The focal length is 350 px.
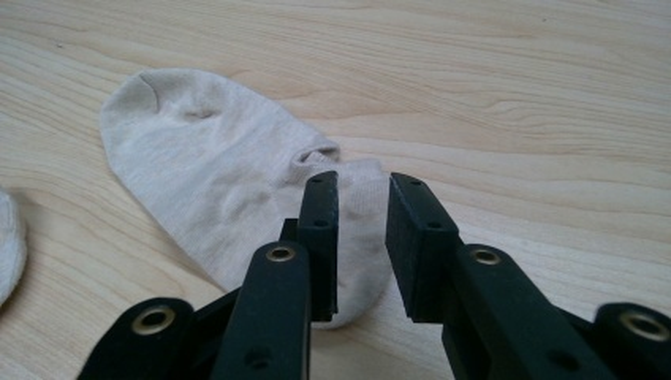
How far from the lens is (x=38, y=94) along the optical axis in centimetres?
20.7

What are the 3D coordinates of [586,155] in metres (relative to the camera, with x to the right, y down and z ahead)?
(0.124, -0.017, 0.168)

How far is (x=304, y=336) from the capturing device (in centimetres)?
4.9

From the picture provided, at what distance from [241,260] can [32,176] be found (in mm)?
129

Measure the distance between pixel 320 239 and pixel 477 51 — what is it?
19.8 cm

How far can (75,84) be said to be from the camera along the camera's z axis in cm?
21.1

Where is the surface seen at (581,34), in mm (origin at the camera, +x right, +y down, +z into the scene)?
(162, -102, 224)

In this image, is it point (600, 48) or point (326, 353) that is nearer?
point (326, 353)

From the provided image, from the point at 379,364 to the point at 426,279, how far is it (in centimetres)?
6.1

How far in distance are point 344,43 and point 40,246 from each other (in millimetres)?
196

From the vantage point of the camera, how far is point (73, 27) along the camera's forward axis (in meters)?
0.25

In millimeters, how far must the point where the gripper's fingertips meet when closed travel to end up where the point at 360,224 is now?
10

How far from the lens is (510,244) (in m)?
0.14

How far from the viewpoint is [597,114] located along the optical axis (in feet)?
0.60

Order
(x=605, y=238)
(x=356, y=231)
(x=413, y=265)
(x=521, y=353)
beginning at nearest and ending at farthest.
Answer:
1. (x=521, y=353)
2. (x=413, y=265)
3. (x=356, y=231)
4. (x=605, y=238)

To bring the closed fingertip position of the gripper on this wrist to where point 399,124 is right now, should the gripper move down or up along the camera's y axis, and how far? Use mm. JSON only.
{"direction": "up", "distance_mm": 41}

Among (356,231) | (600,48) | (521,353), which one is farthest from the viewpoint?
(600,48)

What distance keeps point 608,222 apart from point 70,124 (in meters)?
0.28

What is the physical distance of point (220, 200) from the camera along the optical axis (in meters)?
0.15

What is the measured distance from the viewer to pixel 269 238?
13.4cm

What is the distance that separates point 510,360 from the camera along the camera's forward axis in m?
0.05

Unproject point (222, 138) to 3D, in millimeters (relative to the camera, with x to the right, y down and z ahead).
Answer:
(-57, -26, 173)

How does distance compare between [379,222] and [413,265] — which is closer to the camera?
[413,265]

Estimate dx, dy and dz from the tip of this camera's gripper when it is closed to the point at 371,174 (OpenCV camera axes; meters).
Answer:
(0.005, -0.012, 0.021)

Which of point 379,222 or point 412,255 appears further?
point 379,222

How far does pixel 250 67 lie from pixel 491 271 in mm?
194

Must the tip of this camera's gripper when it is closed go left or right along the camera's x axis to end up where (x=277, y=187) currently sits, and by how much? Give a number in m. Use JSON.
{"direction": "left", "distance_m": 0.034}
